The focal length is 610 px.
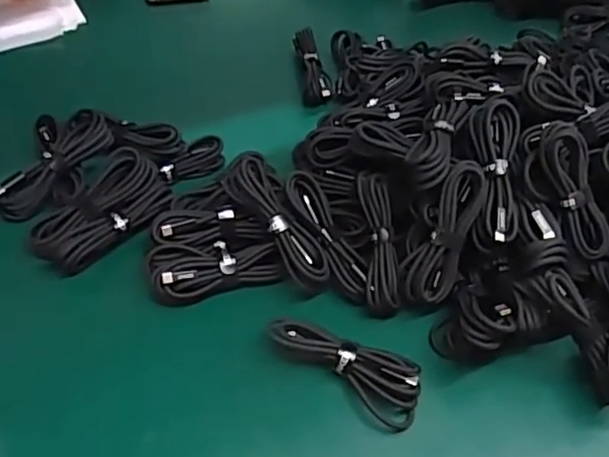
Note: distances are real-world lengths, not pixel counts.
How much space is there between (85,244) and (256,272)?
0.13 metres

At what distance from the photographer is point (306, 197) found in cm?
48.8

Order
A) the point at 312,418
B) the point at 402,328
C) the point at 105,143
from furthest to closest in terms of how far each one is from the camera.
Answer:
the point at 105,143
the point at 402,328
the point at 312,418

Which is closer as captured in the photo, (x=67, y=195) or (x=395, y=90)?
(x=67, y=195)

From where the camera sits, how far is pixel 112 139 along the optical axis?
52.6 centimetres

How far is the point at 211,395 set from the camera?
0.42 m

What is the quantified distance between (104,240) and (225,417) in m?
0.17

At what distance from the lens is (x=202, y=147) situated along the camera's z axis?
1.791ft

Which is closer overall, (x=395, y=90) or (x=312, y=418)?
(x=312, y=418)

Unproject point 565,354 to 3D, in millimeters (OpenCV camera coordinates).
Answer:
(196, 95, 457)

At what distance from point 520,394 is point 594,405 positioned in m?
0.05

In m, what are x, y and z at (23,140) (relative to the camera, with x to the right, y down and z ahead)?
(-0.264, -0.082, 0.572)

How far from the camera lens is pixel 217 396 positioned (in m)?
0.42

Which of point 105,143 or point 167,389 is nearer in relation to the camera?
point 167,389

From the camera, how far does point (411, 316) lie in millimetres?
469

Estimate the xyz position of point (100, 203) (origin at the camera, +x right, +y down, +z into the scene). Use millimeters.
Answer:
(-160, -20, 477)

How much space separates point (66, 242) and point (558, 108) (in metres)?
0.40

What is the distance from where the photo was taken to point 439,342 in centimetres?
45.2

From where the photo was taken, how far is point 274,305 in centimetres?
45.9

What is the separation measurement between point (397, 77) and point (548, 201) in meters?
0.19

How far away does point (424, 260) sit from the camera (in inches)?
17.61

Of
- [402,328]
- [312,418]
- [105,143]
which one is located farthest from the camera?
[105,143]

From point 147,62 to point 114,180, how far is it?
0.917ft
